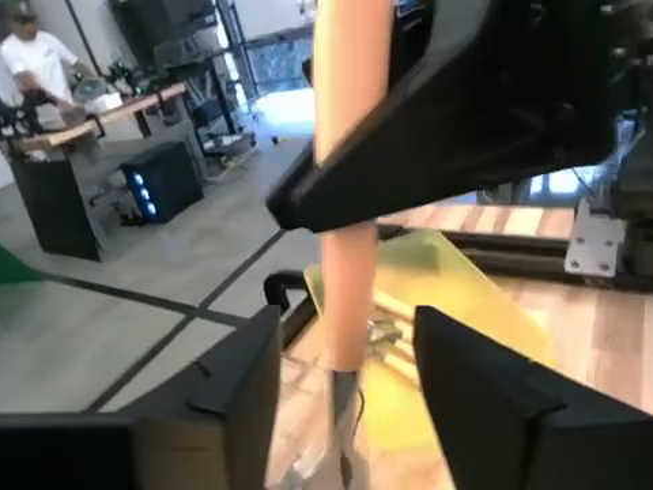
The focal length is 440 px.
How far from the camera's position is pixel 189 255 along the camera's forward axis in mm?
2791

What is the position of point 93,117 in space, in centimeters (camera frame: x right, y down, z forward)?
(-161.5, -87.9, 296.5)

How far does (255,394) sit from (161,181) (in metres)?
3.450

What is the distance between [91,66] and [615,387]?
439.3 centimetres

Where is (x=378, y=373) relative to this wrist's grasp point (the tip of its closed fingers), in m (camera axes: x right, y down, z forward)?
(0.051, 0.120, 0.372)

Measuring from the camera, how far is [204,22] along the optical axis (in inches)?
158.61

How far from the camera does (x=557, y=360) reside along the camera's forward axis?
45.3 centimetres

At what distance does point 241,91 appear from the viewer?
208.94 inches

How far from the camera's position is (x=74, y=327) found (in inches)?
92.10

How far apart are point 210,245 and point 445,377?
112.93 inches

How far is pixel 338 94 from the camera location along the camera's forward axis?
4.29 inches

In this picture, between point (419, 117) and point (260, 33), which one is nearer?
point (419, 117)

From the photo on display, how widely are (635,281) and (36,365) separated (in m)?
2.479

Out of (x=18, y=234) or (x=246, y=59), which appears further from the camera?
(x=246, y=59)

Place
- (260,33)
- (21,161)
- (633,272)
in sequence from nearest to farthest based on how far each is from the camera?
(633,272), (21,161), (260,33)

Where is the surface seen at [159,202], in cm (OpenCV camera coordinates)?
(-126.1, -32.3, 327.1)

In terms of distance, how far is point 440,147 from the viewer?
113 millimetres

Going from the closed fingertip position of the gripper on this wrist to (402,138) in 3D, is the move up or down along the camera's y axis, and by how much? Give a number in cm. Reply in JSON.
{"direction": "up", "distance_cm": 4.6}

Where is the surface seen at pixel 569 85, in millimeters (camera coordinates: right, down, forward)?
(59, -39, 109)

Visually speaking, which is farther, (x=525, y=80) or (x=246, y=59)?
(x=246, y=59)

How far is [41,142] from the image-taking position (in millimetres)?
2772

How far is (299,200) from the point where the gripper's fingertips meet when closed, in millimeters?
33

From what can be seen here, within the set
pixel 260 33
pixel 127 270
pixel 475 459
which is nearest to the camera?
pixel 475 459

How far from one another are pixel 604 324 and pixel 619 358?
1.97 inches

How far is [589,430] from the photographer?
5.0 cm

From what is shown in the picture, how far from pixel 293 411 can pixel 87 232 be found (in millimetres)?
3004

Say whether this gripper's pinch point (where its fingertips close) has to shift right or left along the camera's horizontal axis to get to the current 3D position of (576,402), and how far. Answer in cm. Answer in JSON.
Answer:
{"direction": "right", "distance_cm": 3.0}
